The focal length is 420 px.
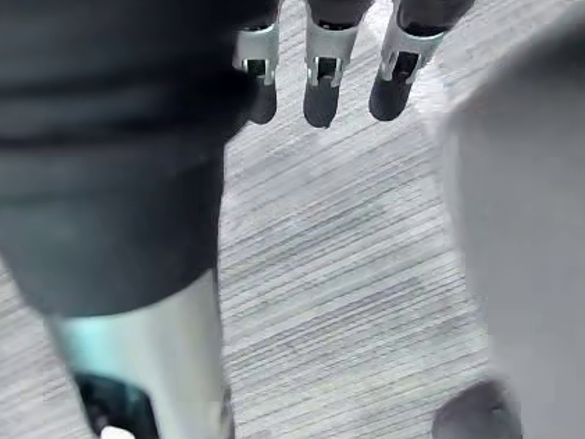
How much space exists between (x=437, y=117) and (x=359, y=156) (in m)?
0.11

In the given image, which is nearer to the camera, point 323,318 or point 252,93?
point 252,93

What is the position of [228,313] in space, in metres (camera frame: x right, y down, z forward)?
(-0.095, 0.138, 0.621)

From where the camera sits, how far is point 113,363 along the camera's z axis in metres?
0.07

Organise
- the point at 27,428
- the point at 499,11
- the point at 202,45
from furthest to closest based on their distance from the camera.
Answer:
1. the point at 27,428
2. the point at 499,11
3. the point at 202,45

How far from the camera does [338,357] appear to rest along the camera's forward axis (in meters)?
0.59

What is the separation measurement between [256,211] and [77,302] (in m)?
0.55

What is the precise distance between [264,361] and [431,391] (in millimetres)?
222

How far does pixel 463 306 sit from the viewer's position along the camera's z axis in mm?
561

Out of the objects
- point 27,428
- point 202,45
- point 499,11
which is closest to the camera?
point 202,45

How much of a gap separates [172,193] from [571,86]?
0.627 ft

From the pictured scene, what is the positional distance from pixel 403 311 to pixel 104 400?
544mm

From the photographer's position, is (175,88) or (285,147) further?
(285,147)

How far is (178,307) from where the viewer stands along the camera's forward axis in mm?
65

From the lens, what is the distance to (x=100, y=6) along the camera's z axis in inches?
1.69

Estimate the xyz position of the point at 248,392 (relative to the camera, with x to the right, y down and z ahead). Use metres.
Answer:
(-0.066, 0.252, 0.627)

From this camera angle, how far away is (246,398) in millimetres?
629

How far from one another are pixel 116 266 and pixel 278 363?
0.58 metres

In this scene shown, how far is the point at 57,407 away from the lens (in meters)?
0.70

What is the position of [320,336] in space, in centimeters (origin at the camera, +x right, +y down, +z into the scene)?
(3.7, 16.1, 59.6)

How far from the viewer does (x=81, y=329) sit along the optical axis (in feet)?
0.21

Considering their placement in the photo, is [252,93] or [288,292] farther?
[288,292]

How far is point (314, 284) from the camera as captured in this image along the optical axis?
1.952ft
